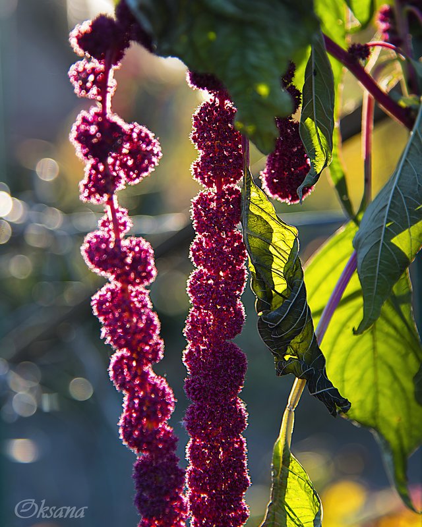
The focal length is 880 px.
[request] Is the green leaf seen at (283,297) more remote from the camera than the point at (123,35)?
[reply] Yes.
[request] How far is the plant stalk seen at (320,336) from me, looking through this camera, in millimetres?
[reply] 402 mm.
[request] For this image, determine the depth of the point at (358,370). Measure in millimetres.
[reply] 451 mm.
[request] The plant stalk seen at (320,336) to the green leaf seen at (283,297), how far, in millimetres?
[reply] 59 mm.
